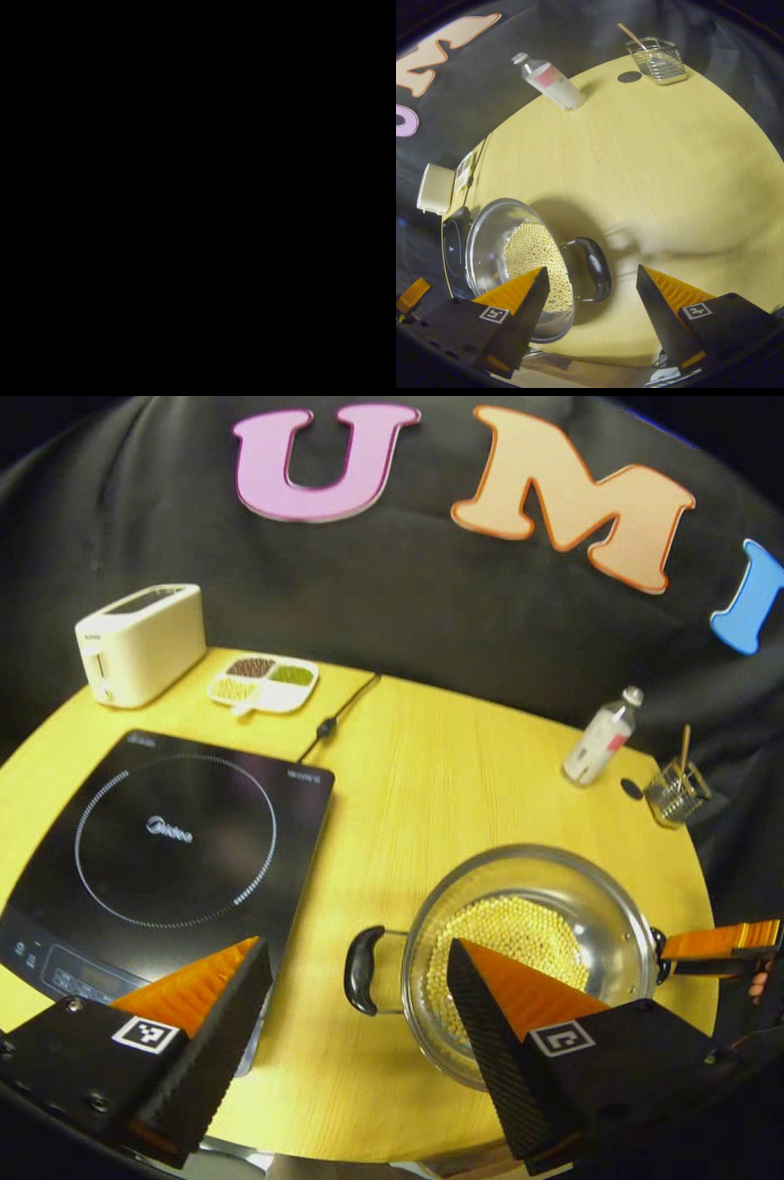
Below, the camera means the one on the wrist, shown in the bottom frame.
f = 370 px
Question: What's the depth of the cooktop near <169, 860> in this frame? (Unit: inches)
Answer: About 9.3 inches

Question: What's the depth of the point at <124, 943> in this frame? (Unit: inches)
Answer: About 6.9 inches

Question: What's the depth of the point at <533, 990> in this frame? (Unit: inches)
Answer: About 3.8 inches

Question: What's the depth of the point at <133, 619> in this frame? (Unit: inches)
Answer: About 12.9 inches

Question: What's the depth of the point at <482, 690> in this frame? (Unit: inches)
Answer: About 23.0 inches

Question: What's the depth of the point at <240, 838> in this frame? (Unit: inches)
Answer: About 10.7 inches

